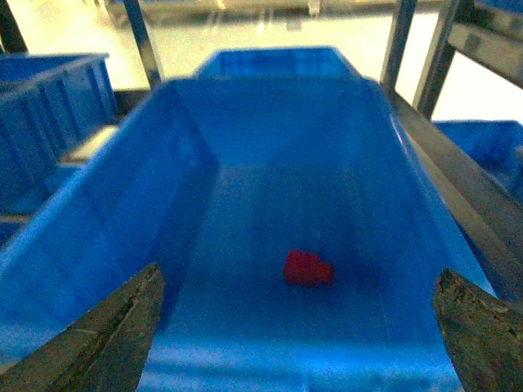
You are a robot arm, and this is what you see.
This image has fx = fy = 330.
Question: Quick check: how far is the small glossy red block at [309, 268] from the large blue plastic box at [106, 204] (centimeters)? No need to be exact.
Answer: About 24 cm

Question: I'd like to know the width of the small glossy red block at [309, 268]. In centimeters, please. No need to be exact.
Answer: About 4 cm

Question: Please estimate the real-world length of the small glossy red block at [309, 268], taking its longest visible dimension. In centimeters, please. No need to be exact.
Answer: About 6 cm

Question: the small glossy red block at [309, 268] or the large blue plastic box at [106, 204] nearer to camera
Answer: The large blue plastic box

